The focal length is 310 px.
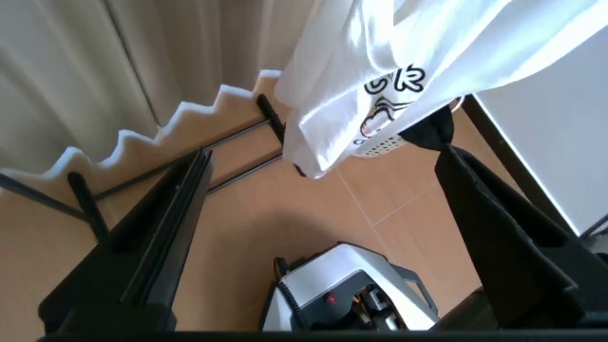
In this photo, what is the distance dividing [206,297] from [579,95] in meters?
1.656

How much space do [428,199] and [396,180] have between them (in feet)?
0.558

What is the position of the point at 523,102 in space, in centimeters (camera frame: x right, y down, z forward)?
(102.6, -31.6, 142.0)

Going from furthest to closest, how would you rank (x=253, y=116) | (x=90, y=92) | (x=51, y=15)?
(x=253, y=116) > (x=90, y=92) > (x=51, y=15)

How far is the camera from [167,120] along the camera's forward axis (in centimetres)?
120.7

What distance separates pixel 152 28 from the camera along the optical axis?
2.757ft

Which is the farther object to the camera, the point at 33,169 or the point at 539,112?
the point at 539,112

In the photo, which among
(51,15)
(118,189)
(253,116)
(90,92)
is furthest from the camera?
(253,116)

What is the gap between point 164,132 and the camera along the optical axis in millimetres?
1228

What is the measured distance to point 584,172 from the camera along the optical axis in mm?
1358

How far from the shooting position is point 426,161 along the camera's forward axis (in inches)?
57.46

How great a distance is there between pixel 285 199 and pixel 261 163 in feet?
0.578

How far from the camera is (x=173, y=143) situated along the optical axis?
1.219 metres

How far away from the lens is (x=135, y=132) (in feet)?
3.848

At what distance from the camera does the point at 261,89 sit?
4.556ft

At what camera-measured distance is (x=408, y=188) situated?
54.54 inches

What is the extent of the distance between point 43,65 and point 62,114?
0.566 feet

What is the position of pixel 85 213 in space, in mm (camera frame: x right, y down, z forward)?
(-734, 146, 1045)

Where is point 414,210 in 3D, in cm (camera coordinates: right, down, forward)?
(49.4, 17.5, 135.3)

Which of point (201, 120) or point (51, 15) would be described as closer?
point (51, 15)

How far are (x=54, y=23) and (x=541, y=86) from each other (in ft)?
5.660

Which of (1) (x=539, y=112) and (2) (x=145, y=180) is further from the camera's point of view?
(1) (x=539, y=112)

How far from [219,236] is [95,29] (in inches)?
28.77
